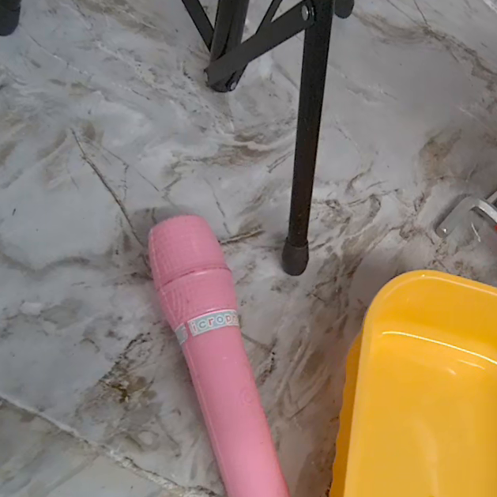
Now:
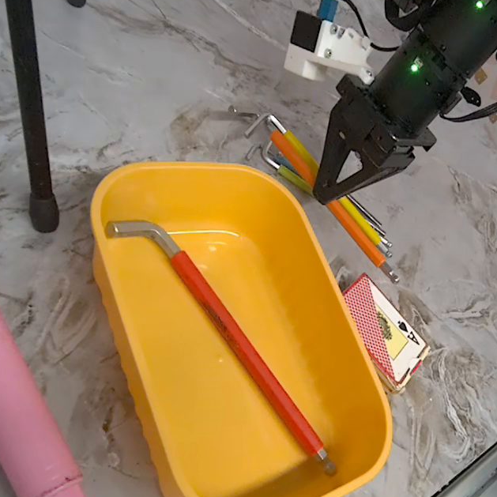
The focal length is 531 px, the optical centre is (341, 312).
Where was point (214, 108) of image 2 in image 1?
[466, 130]
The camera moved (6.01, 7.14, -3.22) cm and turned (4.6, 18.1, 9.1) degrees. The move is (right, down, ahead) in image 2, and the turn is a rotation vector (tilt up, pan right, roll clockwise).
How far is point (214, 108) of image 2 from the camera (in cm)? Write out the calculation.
Match in image 1: (466, 130)
Lens distortion: small, but non-square pixels can throw off triangulation
Estimated depth: about 51.9 cm
